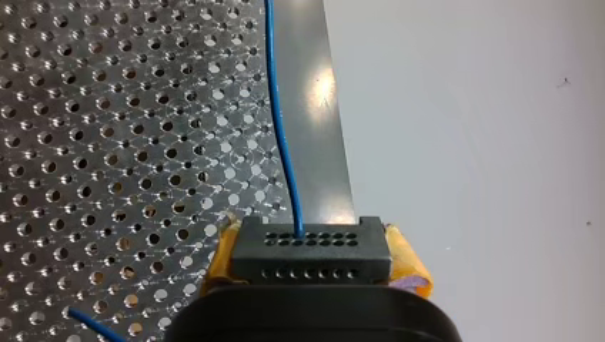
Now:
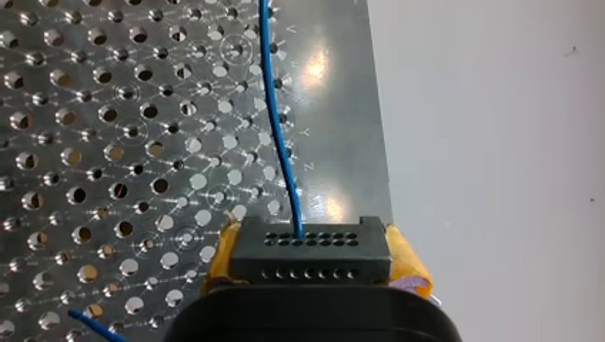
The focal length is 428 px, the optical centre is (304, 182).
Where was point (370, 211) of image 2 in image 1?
hidden
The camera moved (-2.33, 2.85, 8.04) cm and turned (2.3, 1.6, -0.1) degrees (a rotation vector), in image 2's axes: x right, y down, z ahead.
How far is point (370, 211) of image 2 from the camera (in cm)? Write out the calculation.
Same point in image 1: hidden, so can't triangulate
Estimated depth ≈ 25.7 cm
